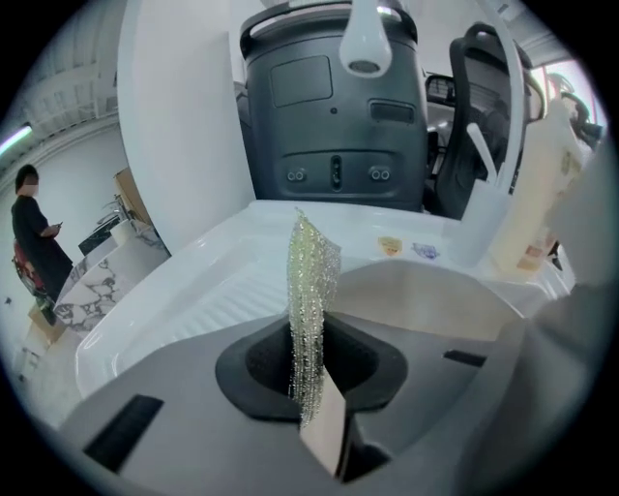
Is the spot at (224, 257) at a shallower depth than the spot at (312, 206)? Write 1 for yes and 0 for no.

1

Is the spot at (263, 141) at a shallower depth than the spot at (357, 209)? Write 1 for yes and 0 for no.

0

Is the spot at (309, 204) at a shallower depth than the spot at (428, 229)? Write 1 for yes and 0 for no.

0

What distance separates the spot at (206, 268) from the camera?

202 millimeters.

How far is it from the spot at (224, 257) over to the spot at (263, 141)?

350 millimeters.

